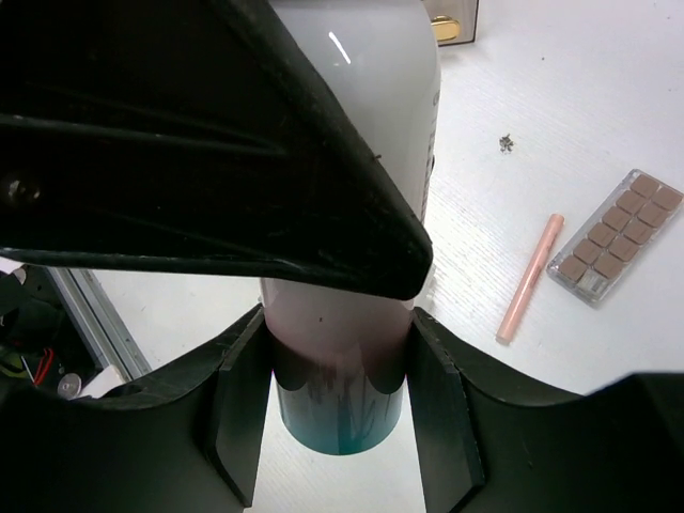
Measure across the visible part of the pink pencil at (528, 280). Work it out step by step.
Real size ≈ 13.2 cm
Edge pixels: (501, 342), (559, 215)
Apparent size = √((559 - 501)² + (342 - 215)²) = 140 px
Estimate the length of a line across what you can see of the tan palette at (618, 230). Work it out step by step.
Real size ≈ 13.0 cm
Edge pixels: (569, 288), (661, 182)
Apparent size = √((661 - 569)² + (288 - 182)²) = 140 px
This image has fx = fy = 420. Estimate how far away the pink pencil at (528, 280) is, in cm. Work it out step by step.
Depth = focal length × real size / apparent size = 420 × 13.2 / 140 = 39.6 cm
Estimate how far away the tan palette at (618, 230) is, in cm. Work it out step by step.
Depth = focal length × real size / apparent size = 420 × 13.0 / 140 = 39.0 cm
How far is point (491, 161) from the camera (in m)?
0.436
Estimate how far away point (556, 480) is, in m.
0.050
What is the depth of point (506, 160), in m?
0.432
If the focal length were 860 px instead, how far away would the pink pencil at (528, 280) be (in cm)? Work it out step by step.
Depth = focal length × real size / apparent size = 860 × 13.2 / 140 = 81.1 cm
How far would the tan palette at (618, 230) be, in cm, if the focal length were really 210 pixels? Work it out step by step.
Depth = focal length × real size / apparent size = 210 × 13.0 / 140 = 19.5 cm
